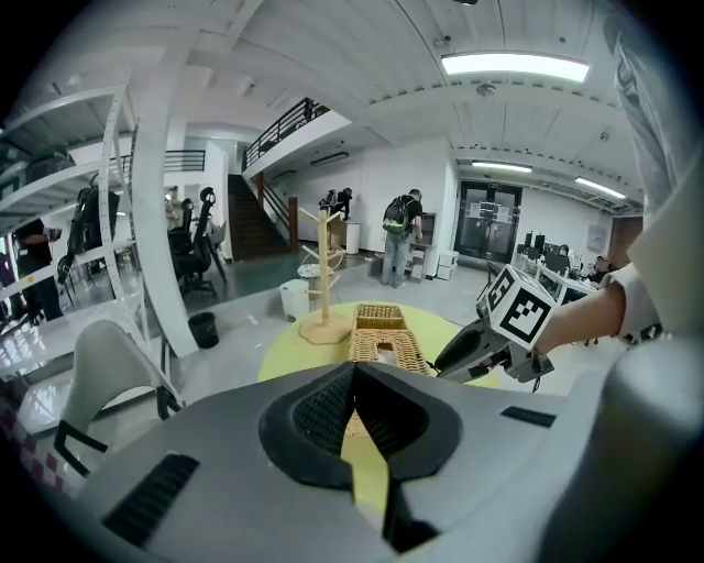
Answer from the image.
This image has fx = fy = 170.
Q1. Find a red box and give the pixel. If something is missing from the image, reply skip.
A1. skip

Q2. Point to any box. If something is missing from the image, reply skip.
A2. 382,334

